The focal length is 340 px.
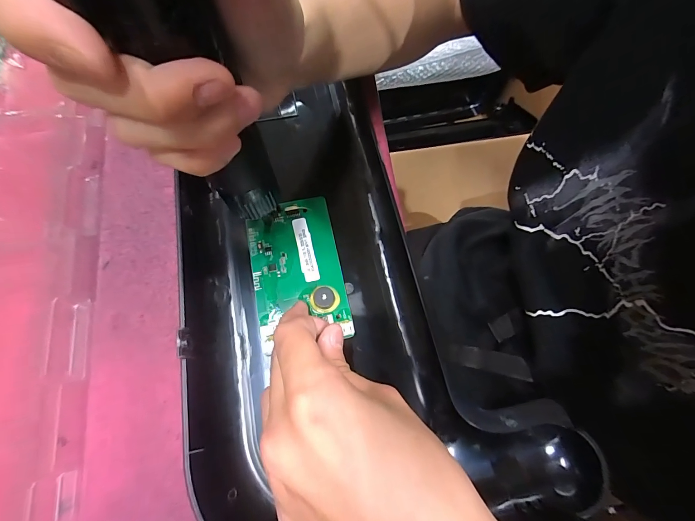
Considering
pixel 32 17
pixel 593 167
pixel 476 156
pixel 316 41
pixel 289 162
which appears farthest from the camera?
pixel 476 156

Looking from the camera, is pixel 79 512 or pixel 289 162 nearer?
pixel 79 512

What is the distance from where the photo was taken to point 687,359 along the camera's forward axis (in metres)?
0.229

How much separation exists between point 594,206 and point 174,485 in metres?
0.363

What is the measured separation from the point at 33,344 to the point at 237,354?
5.10 inches

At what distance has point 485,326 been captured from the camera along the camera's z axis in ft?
1.272

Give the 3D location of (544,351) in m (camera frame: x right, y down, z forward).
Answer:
(0.194, 0.090, 0.330)

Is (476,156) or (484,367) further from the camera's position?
(476,156)

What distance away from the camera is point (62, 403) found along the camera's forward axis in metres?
0.203

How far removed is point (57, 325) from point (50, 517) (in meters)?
0.107

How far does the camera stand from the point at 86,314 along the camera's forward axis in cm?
22.3

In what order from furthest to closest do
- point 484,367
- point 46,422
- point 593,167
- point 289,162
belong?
point 484,367
point 289,162
point 593,167
point 46,422

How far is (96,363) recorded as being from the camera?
212mm

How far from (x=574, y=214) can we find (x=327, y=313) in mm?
238

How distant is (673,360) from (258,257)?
30.5cm

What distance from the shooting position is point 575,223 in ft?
0.979

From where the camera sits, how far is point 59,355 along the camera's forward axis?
0.212 meters

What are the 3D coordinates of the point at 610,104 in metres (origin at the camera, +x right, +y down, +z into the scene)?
(0.196, -0.116, 0.250)

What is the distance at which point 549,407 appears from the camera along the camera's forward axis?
19.6cm

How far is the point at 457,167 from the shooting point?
0.582 m

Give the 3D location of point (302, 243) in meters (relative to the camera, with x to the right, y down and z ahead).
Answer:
(-0.032, -0.012, 0.241)

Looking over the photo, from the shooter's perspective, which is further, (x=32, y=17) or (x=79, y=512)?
(x=79, y=512)

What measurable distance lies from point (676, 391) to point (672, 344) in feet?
0.119
